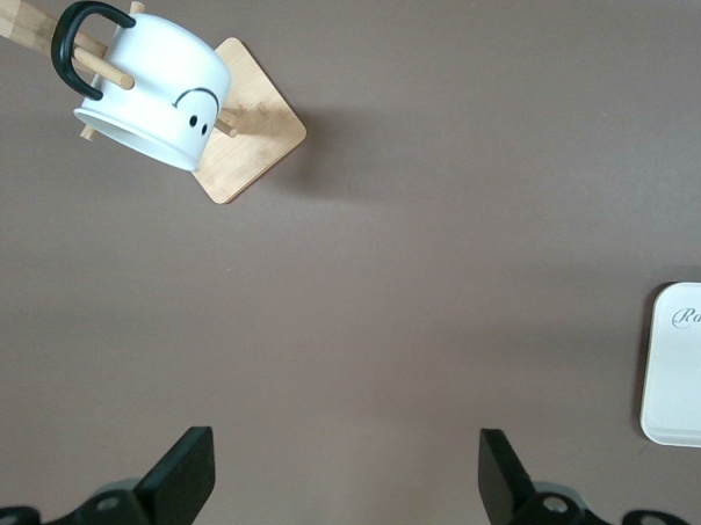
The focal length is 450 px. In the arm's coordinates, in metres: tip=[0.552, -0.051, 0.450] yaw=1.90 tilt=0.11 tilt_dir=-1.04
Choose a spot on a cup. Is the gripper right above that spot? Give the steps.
Cup: at (164, 118)
Spot straight below the gripper: (403, 291)
Offset right in the image ≈ -0.158 m
Offset up in the image ≈ 0.167 m
Image right, in the arm's axes = (cos(yaw), sin(yaw)) = (cos(1.90), sin(1.90)) = (-0.323, 0.946)
Image up, in the arm's axes = (-sin(yaw), cos(yaw)) = (-0.946, -0.323)
Move = offset right × image right + offset up × image up = -0.158 × (-0.323, 0.946) + 0.167 × (-0.946, -0.323) = (-0.107, -0.203) m
Target = tip + move = (0.552, -0.051) + (-0.107, -0.203) = (0.445, -0.254) m
Distance to move = √((-0.107)² + (-0.203)²) = 0.229 m
Lined up (within 0.02 m)? 0.229 ≥ 0.02, so no
